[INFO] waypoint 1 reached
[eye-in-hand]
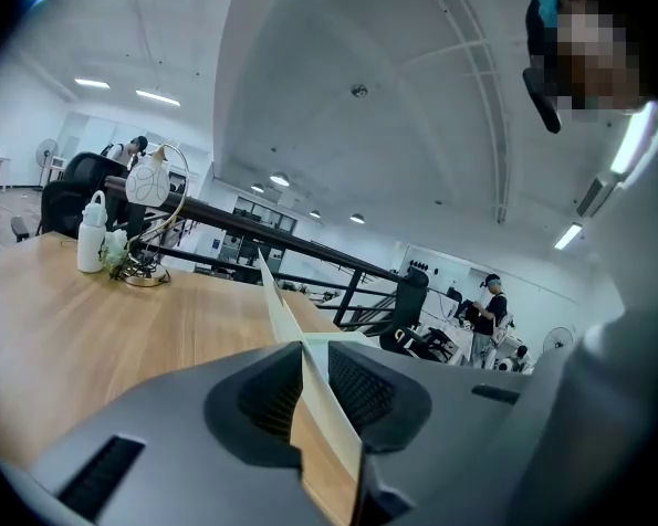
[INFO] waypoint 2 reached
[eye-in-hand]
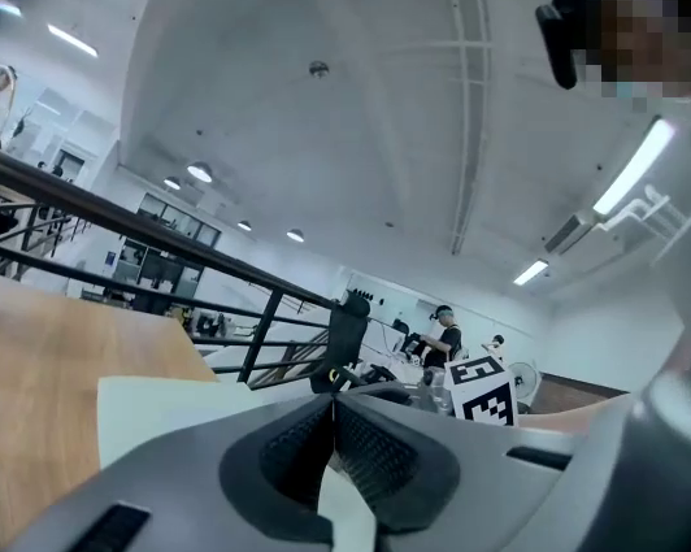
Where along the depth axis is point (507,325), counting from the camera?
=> 3.97 m
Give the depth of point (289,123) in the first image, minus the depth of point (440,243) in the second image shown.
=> -1.93 m
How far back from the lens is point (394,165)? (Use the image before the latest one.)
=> 3.66 m
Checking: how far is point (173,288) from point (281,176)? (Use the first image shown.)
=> 4.04 m
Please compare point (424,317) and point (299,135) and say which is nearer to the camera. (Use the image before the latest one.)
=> point (424,317)
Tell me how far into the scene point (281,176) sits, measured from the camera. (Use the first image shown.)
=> 3.71 m
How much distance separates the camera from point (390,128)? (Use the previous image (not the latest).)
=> 2.54 m
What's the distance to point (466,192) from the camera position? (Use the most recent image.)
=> 2.88 m
